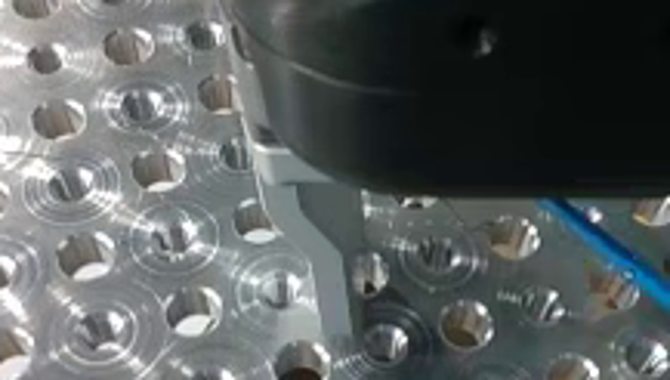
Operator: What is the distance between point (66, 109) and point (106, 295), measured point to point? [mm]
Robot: 39 mm.
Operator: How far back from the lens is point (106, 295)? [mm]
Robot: 157 mm.
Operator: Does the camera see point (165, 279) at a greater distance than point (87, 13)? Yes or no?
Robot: No.
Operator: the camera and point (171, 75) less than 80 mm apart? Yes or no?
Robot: No.
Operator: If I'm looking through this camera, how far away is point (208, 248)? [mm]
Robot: 163 mm.
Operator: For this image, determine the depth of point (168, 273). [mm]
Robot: 160 mm.
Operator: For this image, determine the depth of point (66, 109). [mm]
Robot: 178 mm.
